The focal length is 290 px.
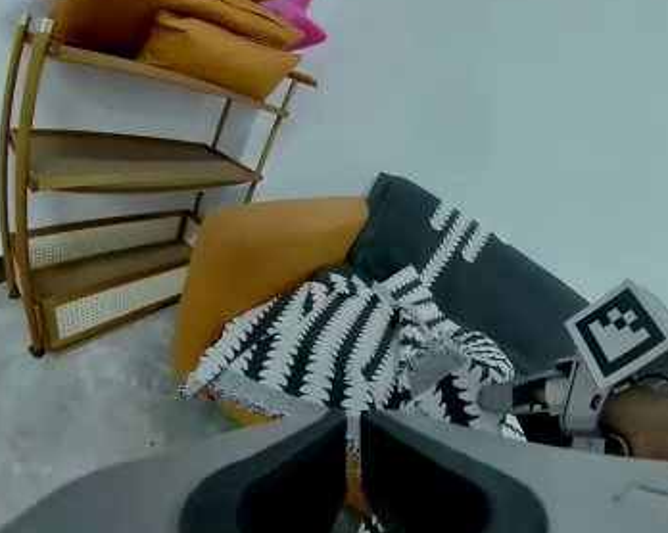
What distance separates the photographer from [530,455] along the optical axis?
62 mm

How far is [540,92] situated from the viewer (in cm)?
67.2

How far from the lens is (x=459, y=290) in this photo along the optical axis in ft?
2.627

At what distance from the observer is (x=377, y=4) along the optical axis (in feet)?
2.575

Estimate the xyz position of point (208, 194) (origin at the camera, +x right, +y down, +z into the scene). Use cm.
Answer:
(-48.3, -27.8, 105.6)

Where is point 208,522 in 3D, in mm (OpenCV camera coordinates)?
(-25, 51, 44)

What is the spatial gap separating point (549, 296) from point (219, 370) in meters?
0.873

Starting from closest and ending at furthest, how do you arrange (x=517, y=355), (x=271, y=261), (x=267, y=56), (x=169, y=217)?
1. (x=271, y=261)
2. (x=267, y=56)
3. (x=517, y=355)
4. (x=169, y=217)

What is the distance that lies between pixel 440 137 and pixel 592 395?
84.6 cm

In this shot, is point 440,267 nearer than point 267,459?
No

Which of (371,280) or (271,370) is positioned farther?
(371,280)

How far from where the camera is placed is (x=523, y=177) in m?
0.750

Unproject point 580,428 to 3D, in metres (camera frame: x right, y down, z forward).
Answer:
(0.178, 0.118, 0.154)

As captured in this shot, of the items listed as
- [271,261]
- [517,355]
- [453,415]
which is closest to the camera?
[453,415]

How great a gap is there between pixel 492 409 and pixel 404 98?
0.905 m

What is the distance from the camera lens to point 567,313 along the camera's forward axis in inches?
28.09

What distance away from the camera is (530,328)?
0.742m

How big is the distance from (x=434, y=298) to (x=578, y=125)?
2.239 ft

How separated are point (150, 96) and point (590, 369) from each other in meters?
1.056

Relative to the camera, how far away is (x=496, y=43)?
685mm

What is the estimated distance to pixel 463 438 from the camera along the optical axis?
0.252 ft

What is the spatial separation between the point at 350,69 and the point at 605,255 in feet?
3.340

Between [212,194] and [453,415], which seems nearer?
[453,415]
